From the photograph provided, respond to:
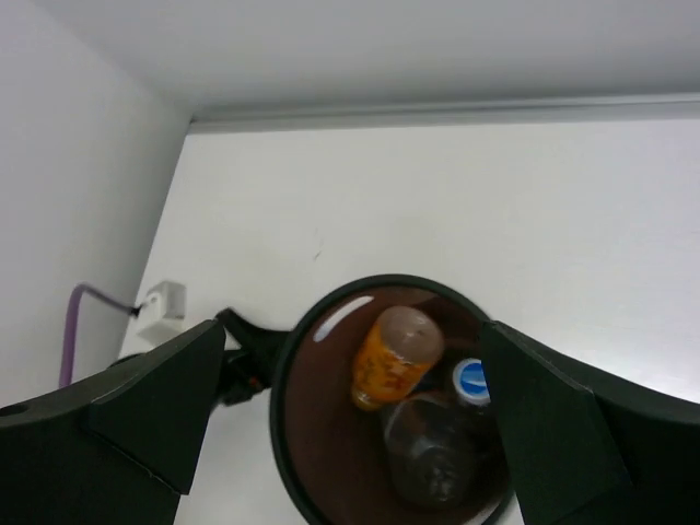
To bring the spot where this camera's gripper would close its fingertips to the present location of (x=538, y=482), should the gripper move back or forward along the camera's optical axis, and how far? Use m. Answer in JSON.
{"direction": "back", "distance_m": 0.047}

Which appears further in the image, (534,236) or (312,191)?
(312,191)

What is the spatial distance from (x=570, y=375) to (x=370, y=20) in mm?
562

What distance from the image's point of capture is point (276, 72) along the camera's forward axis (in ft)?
2.267

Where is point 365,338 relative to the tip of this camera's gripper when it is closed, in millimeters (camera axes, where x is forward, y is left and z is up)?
(250, -10, -44)

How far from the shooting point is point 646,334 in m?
0.461

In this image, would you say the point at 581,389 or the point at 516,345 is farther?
the point at 516,345

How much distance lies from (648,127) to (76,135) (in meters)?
0.894

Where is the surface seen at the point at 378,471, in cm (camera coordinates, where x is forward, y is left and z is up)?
(38.8, -1.9, -18.5)

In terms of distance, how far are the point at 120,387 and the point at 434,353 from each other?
313 mm

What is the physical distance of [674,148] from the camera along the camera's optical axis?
50.0 centimetres

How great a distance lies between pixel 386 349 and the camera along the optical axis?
0.363 meters

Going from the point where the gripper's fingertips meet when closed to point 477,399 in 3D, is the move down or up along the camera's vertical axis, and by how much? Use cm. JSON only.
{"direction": "down", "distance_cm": 7.5}

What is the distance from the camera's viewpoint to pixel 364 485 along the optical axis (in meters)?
0.366

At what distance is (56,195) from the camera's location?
2.436 feet

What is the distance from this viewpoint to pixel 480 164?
1.926 feet

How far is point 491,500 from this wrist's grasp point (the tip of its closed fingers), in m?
0.206

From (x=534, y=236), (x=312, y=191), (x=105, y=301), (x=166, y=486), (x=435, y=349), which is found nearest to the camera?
(x=166, y=486)

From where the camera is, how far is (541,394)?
0.100 metres

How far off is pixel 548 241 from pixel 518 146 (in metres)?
0.140

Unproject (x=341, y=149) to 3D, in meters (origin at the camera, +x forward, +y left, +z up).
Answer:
(0.682, 0.026, 0.188)

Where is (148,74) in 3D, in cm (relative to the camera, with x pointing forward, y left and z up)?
(78.7, 38.8, 35.6)

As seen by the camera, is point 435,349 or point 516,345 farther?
point 435,349

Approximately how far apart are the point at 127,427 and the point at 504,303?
49.5cm

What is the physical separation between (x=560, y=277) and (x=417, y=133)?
0.290m

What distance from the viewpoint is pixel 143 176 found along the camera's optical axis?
89.3 centimetres

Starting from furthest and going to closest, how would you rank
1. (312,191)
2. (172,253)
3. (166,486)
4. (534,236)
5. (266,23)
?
(172,253), (312,191), (266,23), (534,236), (166,486)
